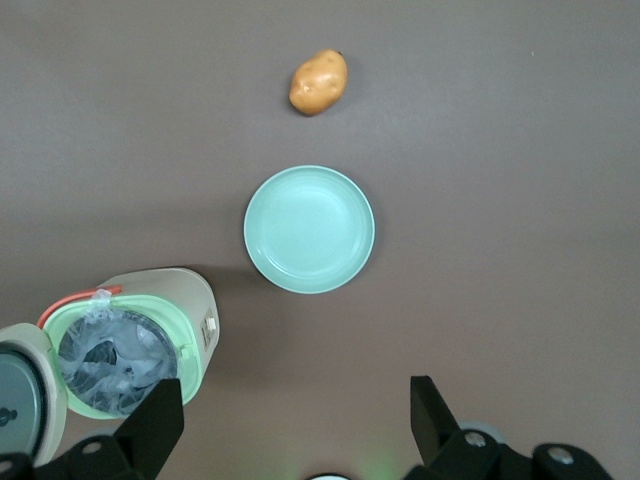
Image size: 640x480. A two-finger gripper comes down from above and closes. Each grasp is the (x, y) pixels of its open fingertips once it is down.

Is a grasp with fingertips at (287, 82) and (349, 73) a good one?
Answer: Yes

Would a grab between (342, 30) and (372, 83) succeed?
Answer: No

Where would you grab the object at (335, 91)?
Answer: [[302, 57], [335, 111]]

